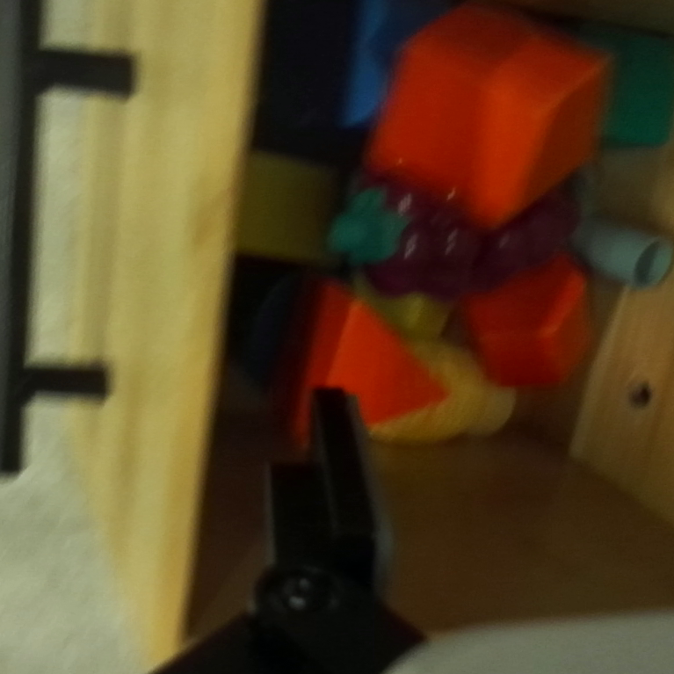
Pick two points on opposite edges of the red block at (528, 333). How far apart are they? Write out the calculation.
Actual span: about 3.5 cm
Edges: (479, 355), (586, 307)
Span in the image = sqrt((586 - 479)^2 + (355 - 307)^2) = 117 px
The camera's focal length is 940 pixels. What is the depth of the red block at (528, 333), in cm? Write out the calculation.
Distance = focal length * actual span / span in the image = 940 * 3.5 / 117 = 28.1 cm
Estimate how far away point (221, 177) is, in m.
0.157
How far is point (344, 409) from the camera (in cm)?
13.7
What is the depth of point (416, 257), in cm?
25.5
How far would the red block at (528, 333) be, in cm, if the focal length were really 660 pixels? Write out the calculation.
Distance = focal length * actual span / span in the image = 660 * 3.5 / 117 = 19.7 cm
